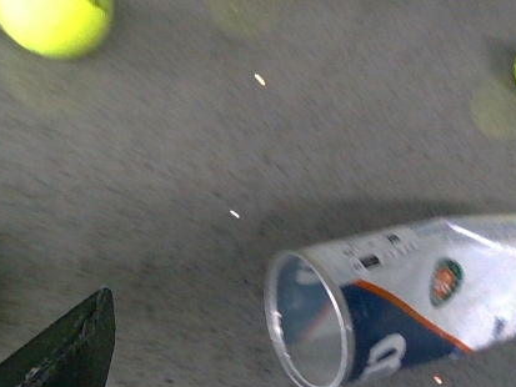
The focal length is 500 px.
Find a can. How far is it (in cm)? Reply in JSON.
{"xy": [364, 306], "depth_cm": 23.7}
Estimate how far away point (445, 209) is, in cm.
39.4
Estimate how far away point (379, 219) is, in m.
0.366
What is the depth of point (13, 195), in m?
0.279
